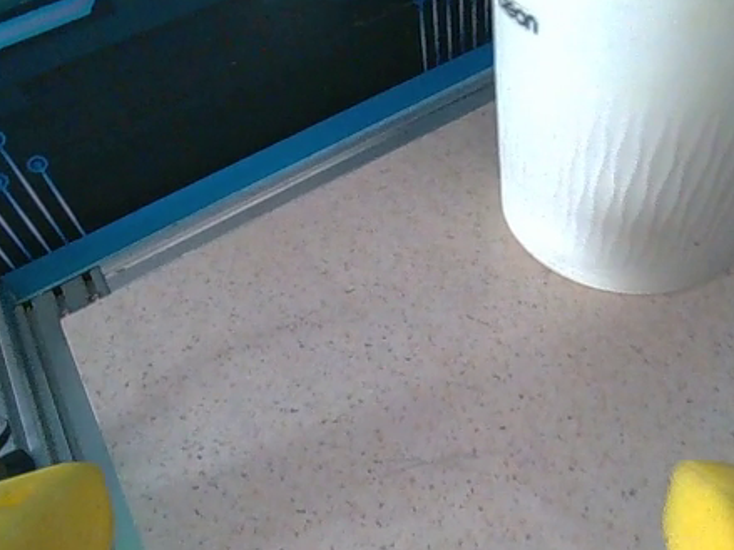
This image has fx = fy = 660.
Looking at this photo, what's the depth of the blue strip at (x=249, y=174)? From where the picture was taken, the blue strip at (x=249, y=174) is about 28.0 in away.
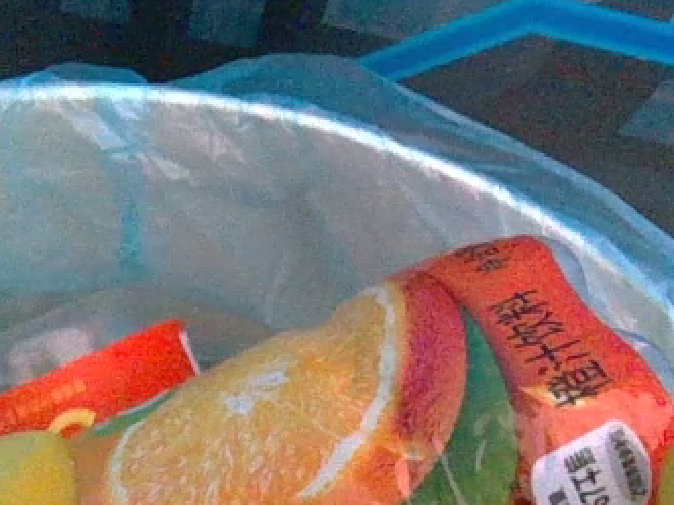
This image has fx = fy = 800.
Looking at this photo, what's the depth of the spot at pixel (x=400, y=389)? From where the picture was taken, the spot at pixel (x=400, y=389) is about 4.0 in away.
